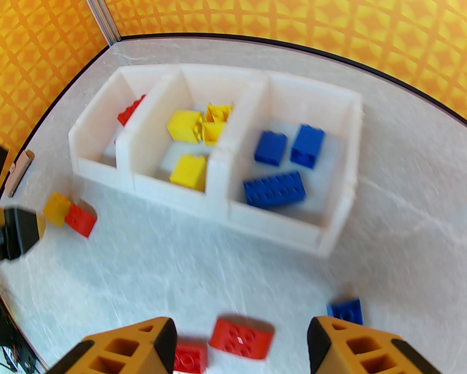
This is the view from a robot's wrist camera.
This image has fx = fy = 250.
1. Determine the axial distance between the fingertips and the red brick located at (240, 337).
6.9 cm
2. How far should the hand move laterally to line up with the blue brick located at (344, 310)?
10.4 cm to the right
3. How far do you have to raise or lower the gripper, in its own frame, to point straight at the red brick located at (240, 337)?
12.9 cm down
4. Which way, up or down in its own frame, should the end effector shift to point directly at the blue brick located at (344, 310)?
down
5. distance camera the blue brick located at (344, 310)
20.3 cm
